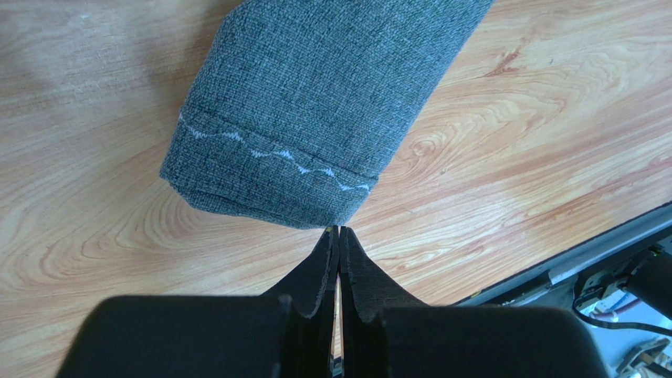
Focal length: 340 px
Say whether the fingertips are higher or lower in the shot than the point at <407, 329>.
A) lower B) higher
B
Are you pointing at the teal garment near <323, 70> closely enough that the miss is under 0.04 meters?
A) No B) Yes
A
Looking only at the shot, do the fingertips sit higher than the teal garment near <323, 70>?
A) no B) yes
A
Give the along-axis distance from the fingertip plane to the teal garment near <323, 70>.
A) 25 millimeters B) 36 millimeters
B
